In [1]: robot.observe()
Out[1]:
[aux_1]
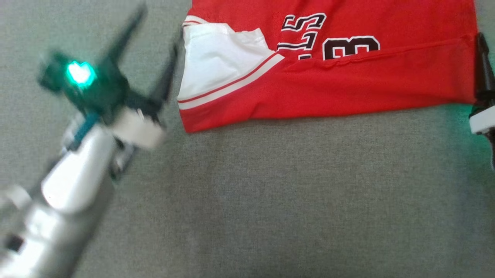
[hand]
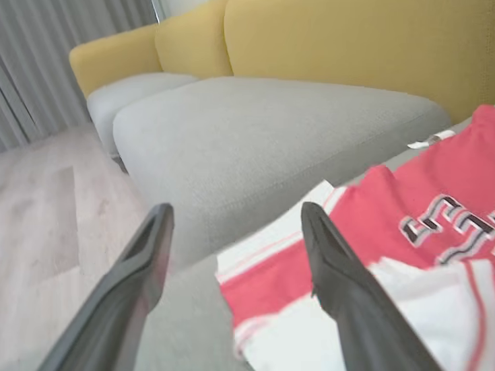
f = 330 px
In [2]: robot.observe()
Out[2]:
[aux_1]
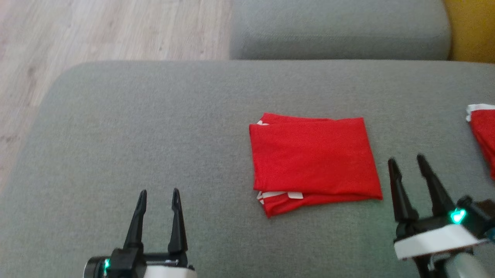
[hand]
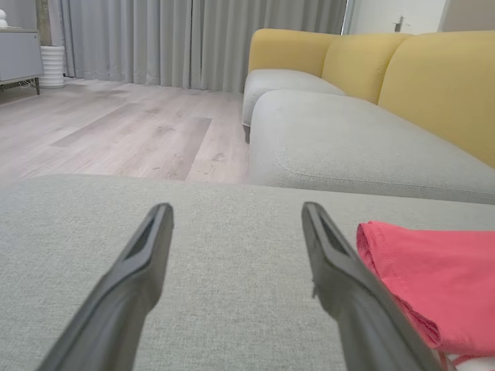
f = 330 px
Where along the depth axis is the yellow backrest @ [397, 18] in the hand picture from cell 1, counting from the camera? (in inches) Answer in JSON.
{"estimate_in": 27.5}
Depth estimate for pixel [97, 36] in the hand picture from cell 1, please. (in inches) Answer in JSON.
{"estimate_in": 116.8}
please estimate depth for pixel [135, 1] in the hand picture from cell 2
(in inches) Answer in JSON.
{"estimate_in": 129.1}
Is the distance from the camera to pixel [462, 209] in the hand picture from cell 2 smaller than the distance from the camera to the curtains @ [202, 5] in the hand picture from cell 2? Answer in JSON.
{"estimate": true}
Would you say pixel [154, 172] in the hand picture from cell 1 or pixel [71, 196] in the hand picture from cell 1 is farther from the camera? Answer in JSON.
{"estimate": "pixel [71, 196] in the hand picture from cell 1"}
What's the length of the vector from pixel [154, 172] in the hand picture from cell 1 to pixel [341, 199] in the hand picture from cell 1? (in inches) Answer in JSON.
{"estimate_in": 17.4}
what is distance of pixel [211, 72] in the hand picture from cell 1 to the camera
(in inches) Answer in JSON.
{"estimate_in": 65.2}
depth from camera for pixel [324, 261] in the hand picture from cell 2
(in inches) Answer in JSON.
{"estimate_in": 3.2}
